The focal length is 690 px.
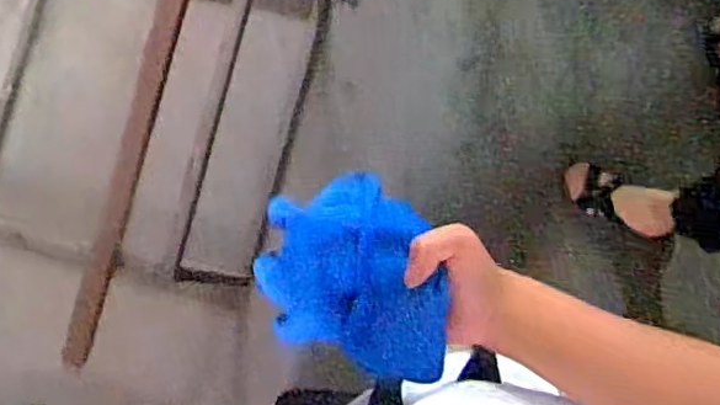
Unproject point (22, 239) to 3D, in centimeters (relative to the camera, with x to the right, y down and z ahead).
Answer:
(-73.4, 8.0, 146.7)

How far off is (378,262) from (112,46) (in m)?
1.141

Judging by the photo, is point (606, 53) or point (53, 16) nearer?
point (606, 53)

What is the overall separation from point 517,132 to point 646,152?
0.270 m

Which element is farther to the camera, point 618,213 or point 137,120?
point 618,213

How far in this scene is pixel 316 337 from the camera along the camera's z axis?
0.497 m

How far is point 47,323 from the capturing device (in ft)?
4.787

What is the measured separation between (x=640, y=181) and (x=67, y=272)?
1.157 metres

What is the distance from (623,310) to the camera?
132.4 cm

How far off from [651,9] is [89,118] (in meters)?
1.106

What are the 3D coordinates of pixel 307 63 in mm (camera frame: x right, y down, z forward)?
(-111, -289, 1448)

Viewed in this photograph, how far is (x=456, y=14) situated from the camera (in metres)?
1.470

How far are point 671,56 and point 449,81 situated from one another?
436mm

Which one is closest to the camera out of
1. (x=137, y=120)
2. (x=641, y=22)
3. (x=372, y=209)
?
(x=372, y=209)

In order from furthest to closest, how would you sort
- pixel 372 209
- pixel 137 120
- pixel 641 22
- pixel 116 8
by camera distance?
pixel 116 8 → pixel 641 22 → pixel 137 120 → pixel 372 209

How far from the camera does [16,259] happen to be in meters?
1.470

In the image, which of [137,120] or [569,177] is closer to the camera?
[137,120]

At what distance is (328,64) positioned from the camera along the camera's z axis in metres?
1.485

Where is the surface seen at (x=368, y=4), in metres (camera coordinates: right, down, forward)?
(0.017, -0.432, 1.534)

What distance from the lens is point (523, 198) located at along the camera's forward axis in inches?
56.75

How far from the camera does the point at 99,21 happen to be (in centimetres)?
141.5

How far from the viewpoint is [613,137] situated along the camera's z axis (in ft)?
4.221

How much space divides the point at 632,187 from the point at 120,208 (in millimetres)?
870
